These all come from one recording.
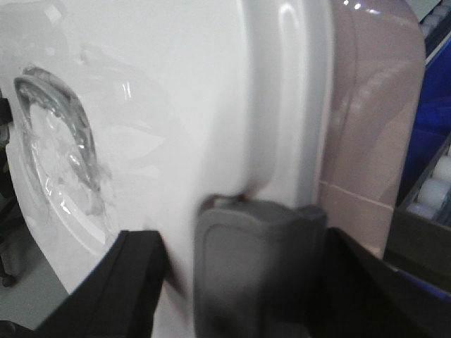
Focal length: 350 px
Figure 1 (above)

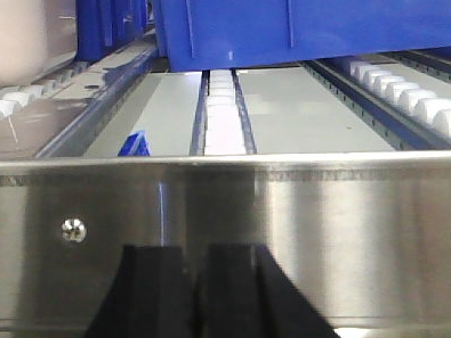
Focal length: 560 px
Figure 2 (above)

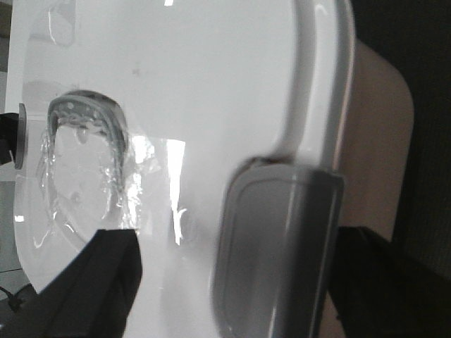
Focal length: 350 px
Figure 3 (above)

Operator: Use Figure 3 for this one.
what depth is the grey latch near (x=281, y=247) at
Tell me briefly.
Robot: Maybe 99mm.
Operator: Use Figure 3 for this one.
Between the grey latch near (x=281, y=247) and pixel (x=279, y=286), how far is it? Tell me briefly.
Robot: About 11mm.
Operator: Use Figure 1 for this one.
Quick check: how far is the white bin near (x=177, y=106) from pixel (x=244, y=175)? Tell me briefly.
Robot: Roughly 30mm in a straight line.
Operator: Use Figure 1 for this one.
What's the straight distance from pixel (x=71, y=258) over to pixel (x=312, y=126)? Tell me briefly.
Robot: 219mm or so.
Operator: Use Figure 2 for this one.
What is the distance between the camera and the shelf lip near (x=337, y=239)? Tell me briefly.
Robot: The shelf lip near (x=337, y=239) sits about 202mm away.
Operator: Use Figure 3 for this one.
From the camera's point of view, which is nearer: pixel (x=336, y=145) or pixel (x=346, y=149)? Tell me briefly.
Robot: That's pixel (x=336, y=145).
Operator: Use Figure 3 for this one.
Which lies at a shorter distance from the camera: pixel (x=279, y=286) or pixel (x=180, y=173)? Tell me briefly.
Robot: It's pixel (x=279, y=286).
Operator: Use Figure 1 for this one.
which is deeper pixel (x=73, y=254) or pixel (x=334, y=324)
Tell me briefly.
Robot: Farther: pixel (x=73, y=254)
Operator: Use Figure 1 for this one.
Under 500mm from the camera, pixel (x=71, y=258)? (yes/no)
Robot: Yes
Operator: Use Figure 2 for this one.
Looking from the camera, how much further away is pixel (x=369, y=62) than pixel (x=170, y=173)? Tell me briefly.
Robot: Around 404mm, I think.
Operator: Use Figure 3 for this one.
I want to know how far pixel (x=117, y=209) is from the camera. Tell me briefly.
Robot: 179mm from the camera.
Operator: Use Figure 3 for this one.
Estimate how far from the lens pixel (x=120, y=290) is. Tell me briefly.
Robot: Depth: 91mm.
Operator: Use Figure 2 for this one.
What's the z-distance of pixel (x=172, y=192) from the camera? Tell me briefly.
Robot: Maybe 195mm.
